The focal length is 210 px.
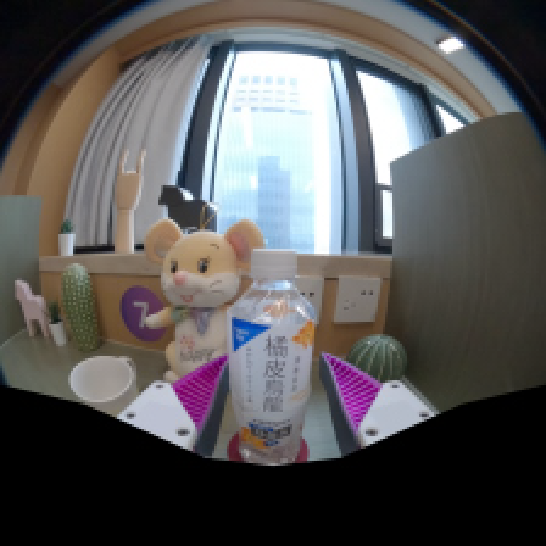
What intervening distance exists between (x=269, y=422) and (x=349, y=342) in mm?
312

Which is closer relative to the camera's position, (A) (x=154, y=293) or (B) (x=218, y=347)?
(B) (x=218, y=347)

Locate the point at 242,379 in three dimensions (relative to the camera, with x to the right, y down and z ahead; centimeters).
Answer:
(-2.1, 7.0, 12.8)

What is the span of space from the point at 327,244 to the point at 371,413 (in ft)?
3.404

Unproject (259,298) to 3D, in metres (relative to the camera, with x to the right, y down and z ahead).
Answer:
(-0.009, 0.016, 0.131)

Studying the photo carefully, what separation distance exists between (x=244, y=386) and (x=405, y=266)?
33.6cm

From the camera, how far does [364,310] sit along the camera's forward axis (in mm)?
383

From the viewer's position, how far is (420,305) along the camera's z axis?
0.929ft

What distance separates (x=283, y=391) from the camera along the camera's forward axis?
0.412 feet

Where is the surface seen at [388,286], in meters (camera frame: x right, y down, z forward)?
(0.231, 0.028, 0.384)

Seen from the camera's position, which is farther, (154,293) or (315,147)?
(315,147)

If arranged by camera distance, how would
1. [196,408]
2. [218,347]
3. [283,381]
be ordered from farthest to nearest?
[218,347] → [283,381] → [196,408]

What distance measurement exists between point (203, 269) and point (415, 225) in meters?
0.337

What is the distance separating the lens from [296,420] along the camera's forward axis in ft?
0.448

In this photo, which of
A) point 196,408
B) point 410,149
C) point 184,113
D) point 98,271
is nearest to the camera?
point 196,408

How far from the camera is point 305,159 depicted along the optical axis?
0.983 metres

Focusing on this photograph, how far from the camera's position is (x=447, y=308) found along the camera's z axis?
8.57 inches

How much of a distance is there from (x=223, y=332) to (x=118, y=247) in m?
0.376

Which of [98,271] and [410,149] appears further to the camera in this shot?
[410,149]

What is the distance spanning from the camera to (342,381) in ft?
0.353

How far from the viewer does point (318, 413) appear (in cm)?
24.2

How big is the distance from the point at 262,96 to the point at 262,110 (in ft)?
0.399

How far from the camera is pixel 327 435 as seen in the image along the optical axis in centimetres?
19.7
